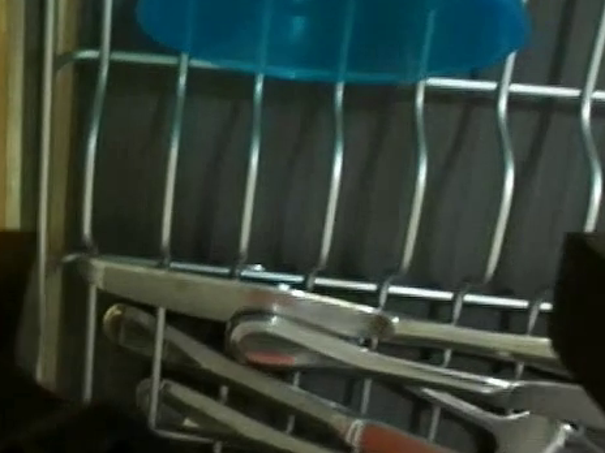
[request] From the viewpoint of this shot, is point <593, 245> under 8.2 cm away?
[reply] No.
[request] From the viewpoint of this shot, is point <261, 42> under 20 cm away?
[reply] No.
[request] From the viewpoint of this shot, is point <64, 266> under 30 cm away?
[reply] No.
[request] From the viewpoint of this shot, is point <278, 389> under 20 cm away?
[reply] No.
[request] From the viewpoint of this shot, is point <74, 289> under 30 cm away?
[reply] No.
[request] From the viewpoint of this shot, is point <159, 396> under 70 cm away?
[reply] Yes.
